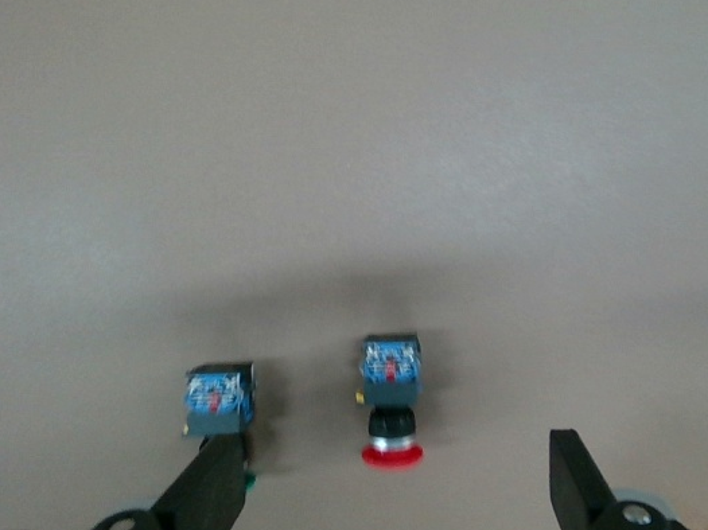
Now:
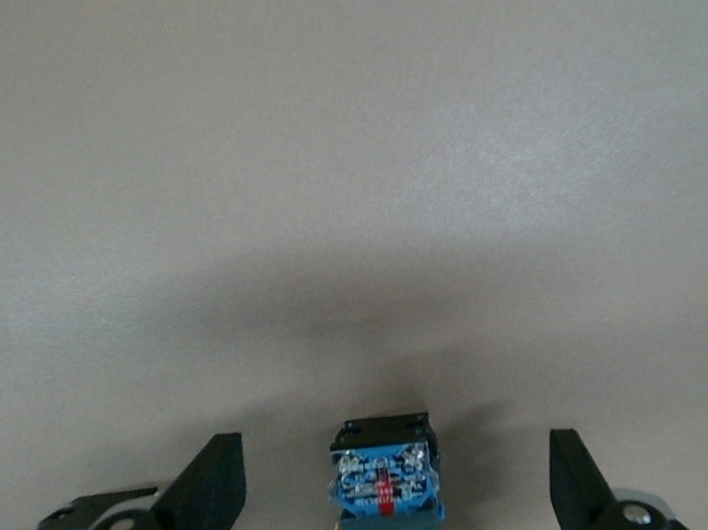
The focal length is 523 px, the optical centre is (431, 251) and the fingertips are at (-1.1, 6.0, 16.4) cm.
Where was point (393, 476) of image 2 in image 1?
[396, 360]
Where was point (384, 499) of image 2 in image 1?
[389, 373]
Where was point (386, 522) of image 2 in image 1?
[389, 387]
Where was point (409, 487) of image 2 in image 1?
[404, 367]
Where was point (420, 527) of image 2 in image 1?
[408, 391]
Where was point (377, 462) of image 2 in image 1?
[388, 352]
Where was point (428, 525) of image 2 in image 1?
[412, 390]
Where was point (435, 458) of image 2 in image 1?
[419, 356]
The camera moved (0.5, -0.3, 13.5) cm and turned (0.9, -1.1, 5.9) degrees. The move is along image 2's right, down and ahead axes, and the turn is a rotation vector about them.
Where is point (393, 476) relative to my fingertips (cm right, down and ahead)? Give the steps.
In image 1: (396, 360)
Lens distortion: small
With the camera's turn undone = (396, 360) rotated by (-0.9, 1.1, -5.9) degrees = (418, 371)
Parallax in y = 371 - 476 = -105 px
Pixels from centre = 371 - 251 = 120 px
Depth = (focal length * move down - pixels from centre * move ahead) / parallax = (523 * (-0.3) - 120 * 13.5) / (-105) = (-156.9 - 1620) / (-105) = -1776.9 / (-105) = 16.9 cm
Right of the camera = (x - centre x) * depth / focal length = (393 - 431) * 16.9 / 523 = -1.2 cm
Down from the camera = (y - centre y) * depth / focal length = (476 - 251) * 16.9 / 523 = 7.3 cm
From the fingertips = (right, down, depth) - fingertips = (-1.2, 7.3, 16.9) - (-1.1, 6.0, 16.4) = (-0.1, 1.3, 0.5) cm
Would closing now pinch that exact spot? maybe
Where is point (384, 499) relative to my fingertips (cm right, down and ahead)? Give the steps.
In image 1: (389, 373)
Lens distortion: small
With the camera's turn undone = (389, 373) rotated by (-0.9, 1.1, -5.9) degrees = (412, 385)
Parallax in y = 385 - 499 = -114 px
Pixels from centre = 385 - 251 = 134 px
Depth = (focal length * move down - pixels from centre * move ahead) / parallax = (523 * (-0.3) - 134 * 13.5) / (-114) = (-156.9 - 1809) / (-114) = -1965.9 / (-114) = 17.2 cm
Right of the camera = (x - centre x) * depth / focal length = (384 - 431) * 17.2 / 523 = -1.5 cm
Down from the camera = (y - centre y) * depth / focal length = (499 - 251) * 17.2 / 523 = 8.2 cm
From the fingertips = (right, down, depth) - fingertips = (-1.5, 8.2, 17.2) - (-1.1, 6.0, 16.4) = (-0.4, 2.2, 0.8) cm
Would closing now pinch that exact spot? no
